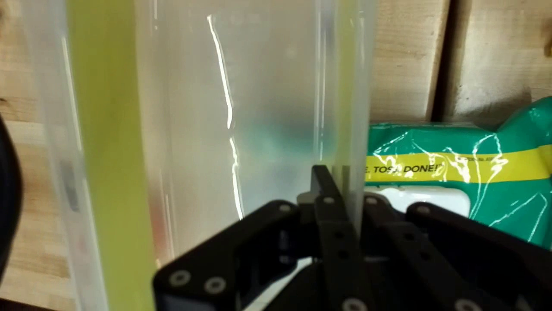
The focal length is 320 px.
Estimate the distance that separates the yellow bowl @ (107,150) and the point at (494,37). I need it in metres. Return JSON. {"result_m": 0.283}
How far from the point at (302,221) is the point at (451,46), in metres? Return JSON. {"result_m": 0.209}
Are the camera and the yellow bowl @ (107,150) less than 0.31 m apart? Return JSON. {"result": true}
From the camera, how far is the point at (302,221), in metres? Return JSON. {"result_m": 0.123}
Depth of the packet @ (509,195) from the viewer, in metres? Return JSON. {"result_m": 0.220}
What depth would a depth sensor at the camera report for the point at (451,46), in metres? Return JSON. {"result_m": 0.247}
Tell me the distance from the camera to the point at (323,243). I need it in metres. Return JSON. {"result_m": 0.095}
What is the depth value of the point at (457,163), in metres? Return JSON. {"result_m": 0.218}
